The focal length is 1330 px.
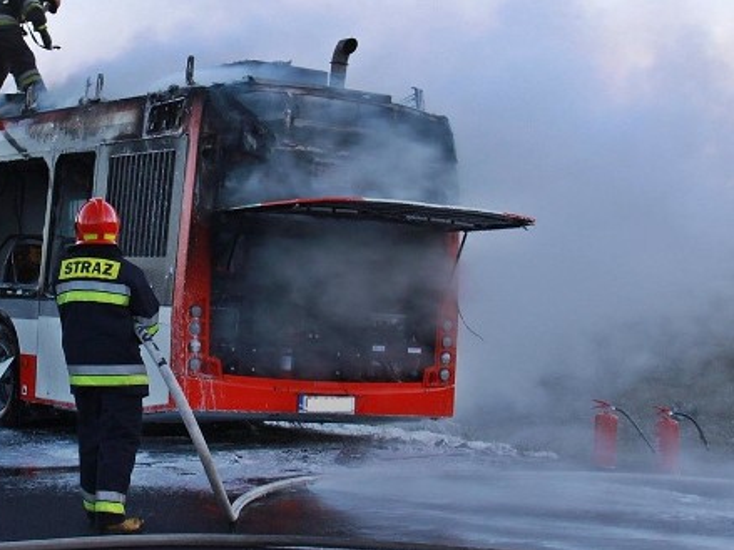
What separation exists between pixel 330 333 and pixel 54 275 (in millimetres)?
2517

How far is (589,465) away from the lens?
36.5 feet

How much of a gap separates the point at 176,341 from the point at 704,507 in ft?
12.9

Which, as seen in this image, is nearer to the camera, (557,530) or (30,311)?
(557,530)

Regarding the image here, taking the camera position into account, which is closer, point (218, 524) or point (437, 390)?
point (218, 524)

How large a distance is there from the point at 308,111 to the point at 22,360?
3.41 meters

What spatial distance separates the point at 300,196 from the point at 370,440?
2876 millimetres

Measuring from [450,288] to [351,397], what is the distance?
1.39 metres

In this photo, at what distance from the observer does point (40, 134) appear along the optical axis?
38.9 feet

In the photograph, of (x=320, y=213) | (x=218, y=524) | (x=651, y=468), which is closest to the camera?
(x=218, y=524)

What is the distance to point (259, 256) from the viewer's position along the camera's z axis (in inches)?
416

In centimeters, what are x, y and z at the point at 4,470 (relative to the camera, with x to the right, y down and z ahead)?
(-259, 140, 936)

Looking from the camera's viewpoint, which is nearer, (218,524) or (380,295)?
(218,524)

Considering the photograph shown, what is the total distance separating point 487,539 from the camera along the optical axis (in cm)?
700

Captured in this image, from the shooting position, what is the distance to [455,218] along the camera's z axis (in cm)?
1052

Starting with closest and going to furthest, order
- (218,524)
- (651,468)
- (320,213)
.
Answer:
(218,524) → (320,213) → (651,468)

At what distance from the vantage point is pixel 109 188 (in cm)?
1089

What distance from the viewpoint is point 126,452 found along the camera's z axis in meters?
6.95

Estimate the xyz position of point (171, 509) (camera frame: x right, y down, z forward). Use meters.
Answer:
(-1.15, 1.38, 7.82)

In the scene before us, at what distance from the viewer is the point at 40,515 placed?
752 cm

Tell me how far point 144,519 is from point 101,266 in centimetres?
147

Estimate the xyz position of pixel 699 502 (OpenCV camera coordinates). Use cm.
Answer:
(209, 143, 872)

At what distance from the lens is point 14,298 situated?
11.8 metres
